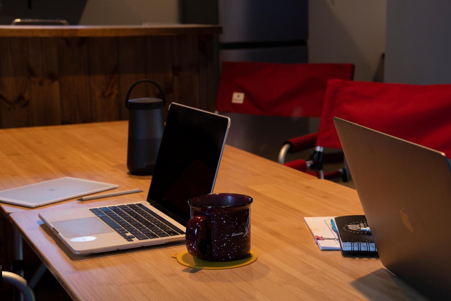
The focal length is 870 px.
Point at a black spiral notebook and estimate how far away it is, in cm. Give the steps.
Location: (354, 234)
Endpoints: (340, 216), (373, 254)
Size in the image = √((373 - 340)² + (254 - 216)²) = 50 px
Real size ≈ 7.9 cm
Depth = focal length × real size / size in the image = 870 × 7.9 / 50 = 137.5 cm
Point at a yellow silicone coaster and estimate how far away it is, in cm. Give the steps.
Location: (211, 264)
Endpoints: (171, 256), (255, 260)
Size in the image = √((255 - 171)² + (260 - 256)²) = 84 px
Real size ≈ 12.8 cm
Depth = focal length × real size / size in the image = 870 × 12.8 / 84 = 132.6 cm
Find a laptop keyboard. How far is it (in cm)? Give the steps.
Location: (136, 222)
Endpoints: (89, 209), (184, 233)
Size in the image = √((184 - 89)² + (233 - 209)²) = 98 px
Real size ≈ 16.7 cm
Depth = focal length × real size / size in the image = 870 × 16.7 / 98 = 148.3 cm
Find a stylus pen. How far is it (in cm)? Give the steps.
Location: (109, 194)
Endpoints: (76, 199), (141, 190)
Size in the image = √((141 - 76)² + (199 - 190)²) = 66 px
Real size ≈ 13.0 cm
Depth = focal length × real size / size in the image = 870 × 13.0 / 66 = 171.4 cm
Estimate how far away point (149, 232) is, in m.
1.420
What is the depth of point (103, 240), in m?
1.384
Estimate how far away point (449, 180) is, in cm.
100.3
